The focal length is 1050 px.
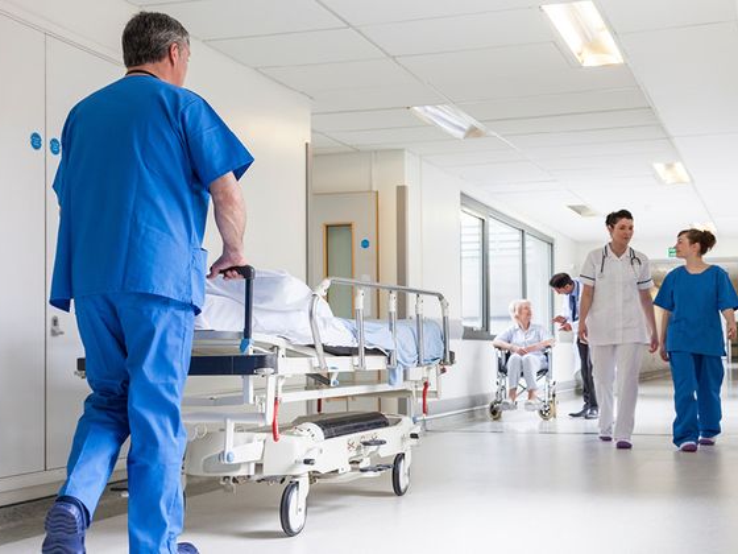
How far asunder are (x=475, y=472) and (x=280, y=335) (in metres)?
2.13

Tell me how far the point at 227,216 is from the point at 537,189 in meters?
8.79

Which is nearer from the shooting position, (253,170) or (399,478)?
(399,478)

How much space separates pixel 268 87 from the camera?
6.59m

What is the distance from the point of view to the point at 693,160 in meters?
9.34

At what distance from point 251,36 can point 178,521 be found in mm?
3430

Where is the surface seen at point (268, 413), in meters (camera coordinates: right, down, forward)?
(-0.35, 0.47, 3.64)

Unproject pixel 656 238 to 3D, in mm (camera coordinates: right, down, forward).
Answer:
(4553, -614, 16575)

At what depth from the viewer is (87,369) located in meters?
2.94

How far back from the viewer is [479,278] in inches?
468

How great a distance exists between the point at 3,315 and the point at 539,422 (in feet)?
19.8

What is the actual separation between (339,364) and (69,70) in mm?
1734

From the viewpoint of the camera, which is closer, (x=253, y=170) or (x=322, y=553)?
(x=322, y=553)

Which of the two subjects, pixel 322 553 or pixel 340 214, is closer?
pixel 322 553

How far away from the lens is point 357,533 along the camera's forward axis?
3856 millimetres

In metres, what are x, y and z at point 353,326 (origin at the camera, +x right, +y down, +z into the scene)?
(-0.06, 0.21, 4.48)

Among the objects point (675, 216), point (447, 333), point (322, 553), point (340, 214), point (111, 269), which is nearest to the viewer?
point (111, 269)

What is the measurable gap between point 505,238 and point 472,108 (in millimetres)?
5983

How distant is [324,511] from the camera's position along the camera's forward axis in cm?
442

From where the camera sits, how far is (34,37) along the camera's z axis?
434 centimetres

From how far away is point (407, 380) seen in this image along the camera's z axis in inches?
206

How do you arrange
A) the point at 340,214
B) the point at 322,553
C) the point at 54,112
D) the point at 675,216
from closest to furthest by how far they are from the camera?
the point at 322,553 < the point at 54,112 < the point at 340,214 < the point at 675,216

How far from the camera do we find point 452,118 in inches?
327
